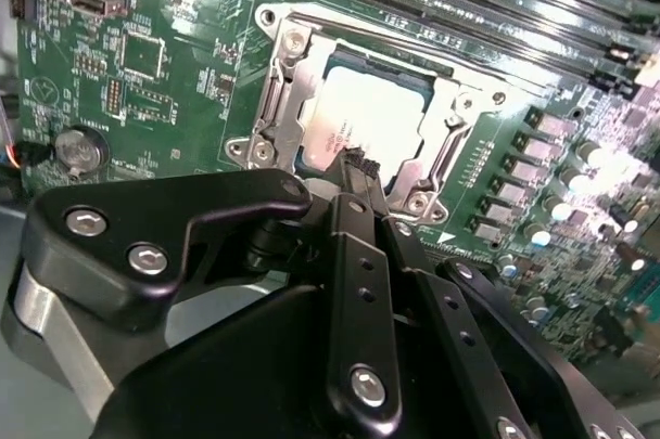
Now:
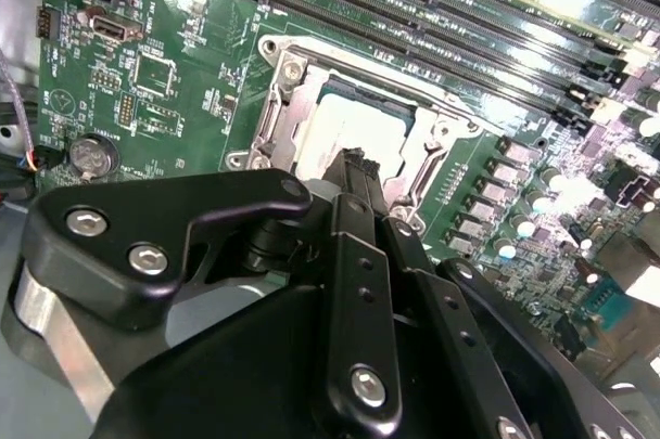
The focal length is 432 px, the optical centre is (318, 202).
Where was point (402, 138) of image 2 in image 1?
[419, 114]
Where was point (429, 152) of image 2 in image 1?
[450, 129]
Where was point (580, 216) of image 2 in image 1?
[621, 195]
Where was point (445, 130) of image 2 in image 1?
[468, 103]
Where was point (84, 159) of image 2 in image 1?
[71, 154]
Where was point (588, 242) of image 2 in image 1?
[634, 223]
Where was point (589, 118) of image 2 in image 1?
[634, 81]
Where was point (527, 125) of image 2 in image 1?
[560, 93]
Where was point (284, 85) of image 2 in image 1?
[286, 59]
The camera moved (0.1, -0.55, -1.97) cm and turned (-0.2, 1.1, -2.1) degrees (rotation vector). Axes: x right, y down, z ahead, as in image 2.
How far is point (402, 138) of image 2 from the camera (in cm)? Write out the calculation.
In image 1: (419, 114)
Lens distortion: small
Without the rotation = (419, 114) rotated by (0.2, -1.1, 2.1) degrees = (414, 116)
Disparity in y = 116 − 138 = -22 px
Pixels from centre = 116 − 202 = -86 px
Depth = (focal length × move down − pixels from centre × move ahead) ÷ disparity = (432 × (-0.55) − (-86) × (-1.97)) ÷ (-22) = (-237.6 − 169.42) ÷ (-22) = -407.02 ÷ (-22) = 18.5 cm
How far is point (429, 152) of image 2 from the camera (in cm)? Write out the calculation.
In image 1: (450, 129)
Lens distortion: small
Without the rotation = (450, 129) rotated by (0.2, -1.1, 2.1) degrees = (444, 133)
Disparity in y = 133 − 152 = -19 px
Pixels from centre = 133 − 202 = -69 px
Depth = (focal length × move down − pixels from centre × move ahead) ÷ disparity = (432 × (-0.55) − (-69) × (-1.97)) ÷ (-19) = (-237.6 − 135.93) ÷ (-19) = -373.53 ÷ (-19) = 19.7 cm
